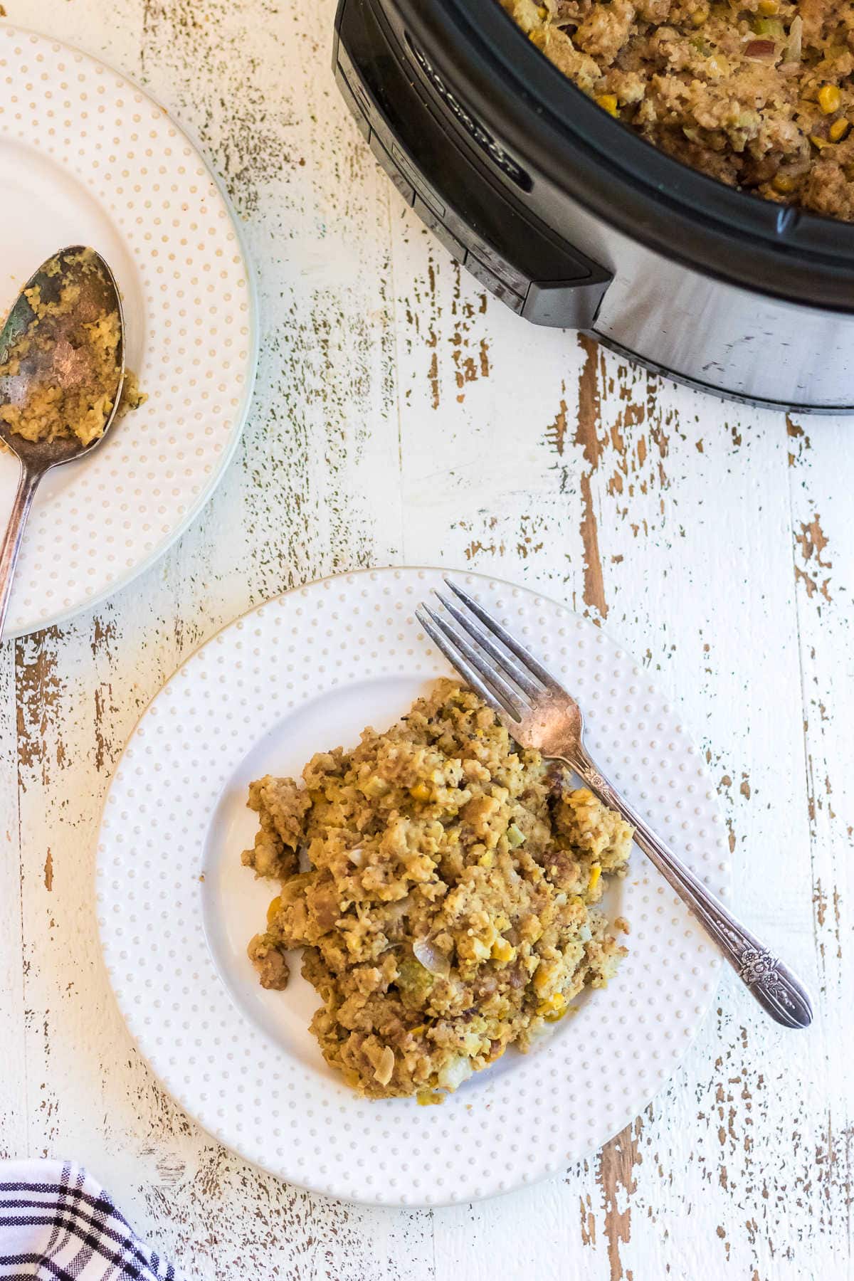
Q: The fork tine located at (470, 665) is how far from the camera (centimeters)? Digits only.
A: 54
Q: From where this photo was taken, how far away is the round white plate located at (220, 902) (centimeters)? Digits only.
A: 55
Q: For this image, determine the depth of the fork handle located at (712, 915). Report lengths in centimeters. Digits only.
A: 54
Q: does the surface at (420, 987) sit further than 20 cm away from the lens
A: yes
